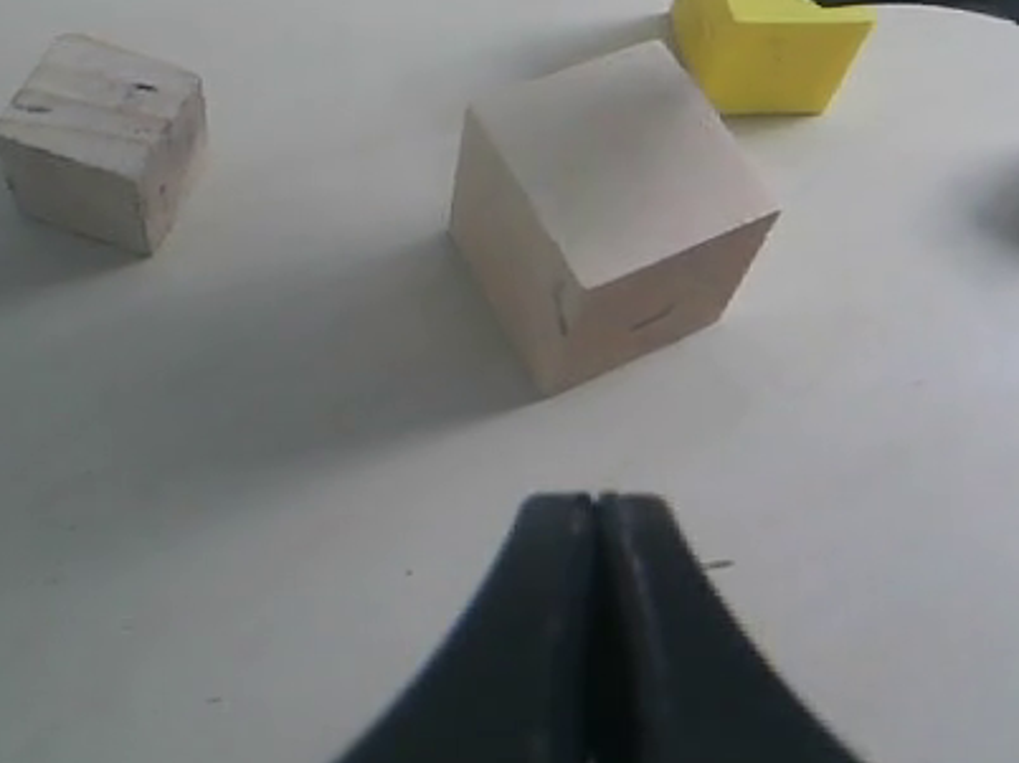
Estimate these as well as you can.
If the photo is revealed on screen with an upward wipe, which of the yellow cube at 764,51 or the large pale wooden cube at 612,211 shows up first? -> the large pale wooden cube
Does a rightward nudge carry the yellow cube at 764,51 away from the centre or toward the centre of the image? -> away from the centre
